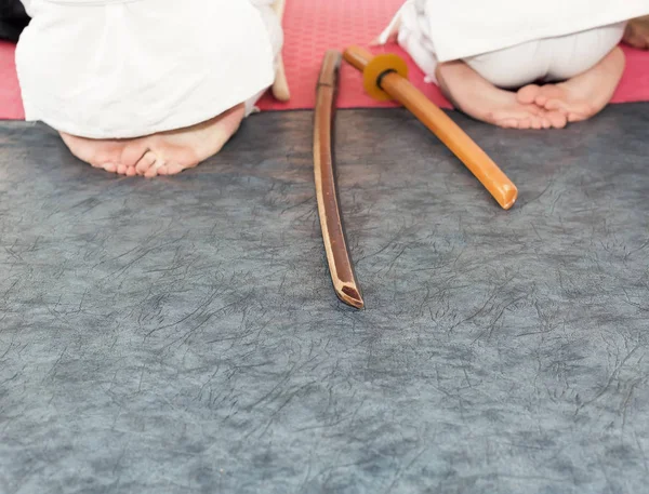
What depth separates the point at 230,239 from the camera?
1131 mm

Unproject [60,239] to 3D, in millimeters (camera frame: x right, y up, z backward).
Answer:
(-426, 12, -1141)

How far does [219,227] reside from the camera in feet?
3.81

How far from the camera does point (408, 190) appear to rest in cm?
125

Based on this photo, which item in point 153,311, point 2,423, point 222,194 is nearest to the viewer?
point 2,423

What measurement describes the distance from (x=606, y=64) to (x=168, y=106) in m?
0.92

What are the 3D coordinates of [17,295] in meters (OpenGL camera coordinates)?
(-0.44, -0.07, -1.02)

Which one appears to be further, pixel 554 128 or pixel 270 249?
pixel 554 128

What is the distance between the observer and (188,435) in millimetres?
800

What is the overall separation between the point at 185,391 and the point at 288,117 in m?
0.82

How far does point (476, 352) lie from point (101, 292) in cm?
53

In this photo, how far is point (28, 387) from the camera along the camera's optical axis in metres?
0.87

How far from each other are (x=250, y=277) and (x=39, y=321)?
297mm

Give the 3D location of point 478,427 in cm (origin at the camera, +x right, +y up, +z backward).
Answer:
(17, -20, -80)

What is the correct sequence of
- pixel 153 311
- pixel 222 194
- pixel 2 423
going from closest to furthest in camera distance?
pixel 2 423, pixel 153 311, pixel 222 194

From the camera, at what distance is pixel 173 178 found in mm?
1308

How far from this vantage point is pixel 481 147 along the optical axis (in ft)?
4.53

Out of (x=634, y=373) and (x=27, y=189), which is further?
(x=27, y=189)

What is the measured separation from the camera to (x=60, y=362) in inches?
35.5

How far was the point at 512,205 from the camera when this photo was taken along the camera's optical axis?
47.0 inches

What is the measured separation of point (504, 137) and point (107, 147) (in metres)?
0.77

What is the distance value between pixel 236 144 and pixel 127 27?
0.31 meters

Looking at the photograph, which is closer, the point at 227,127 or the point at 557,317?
the point at 557,317
